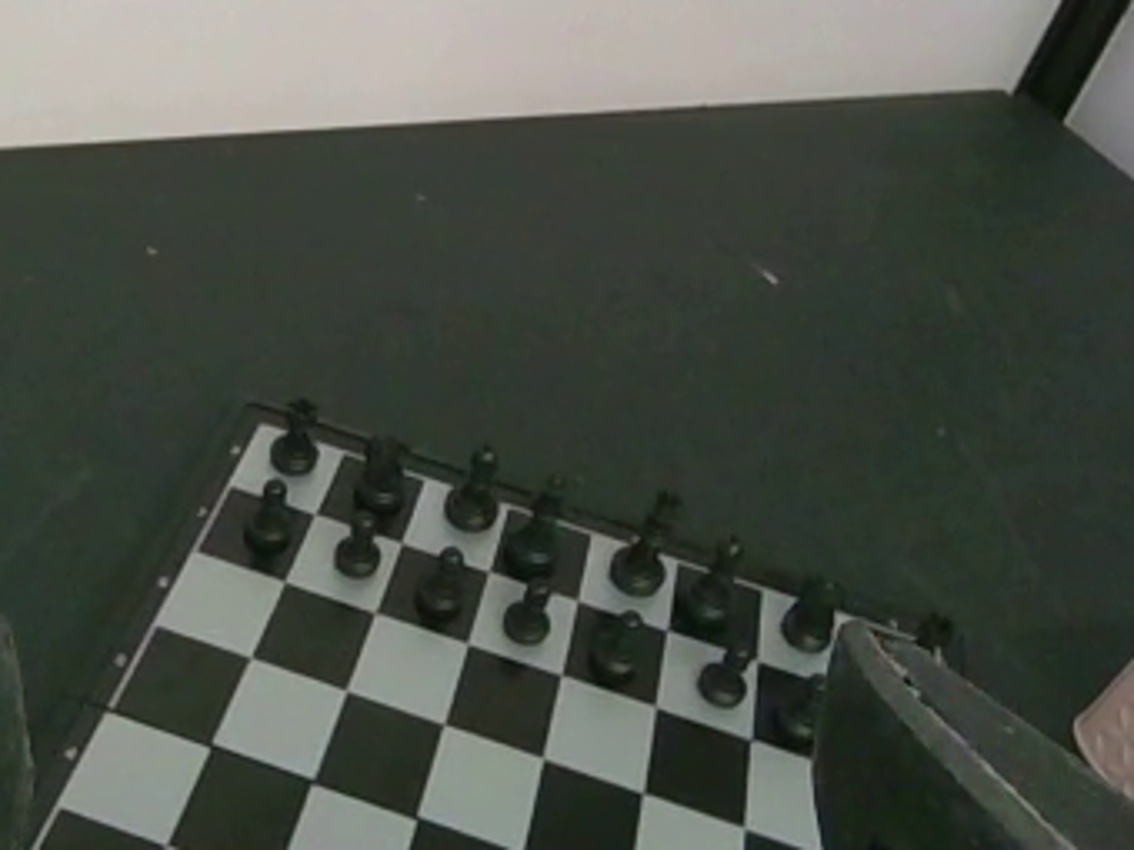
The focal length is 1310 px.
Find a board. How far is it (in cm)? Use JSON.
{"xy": [381, 831], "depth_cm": 36.7}
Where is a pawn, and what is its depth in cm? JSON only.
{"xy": [528, 625], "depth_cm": 42.6}
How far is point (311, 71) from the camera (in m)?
0.680
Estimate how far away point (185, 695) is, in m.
0.390
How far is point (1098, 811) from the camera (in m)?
0.065
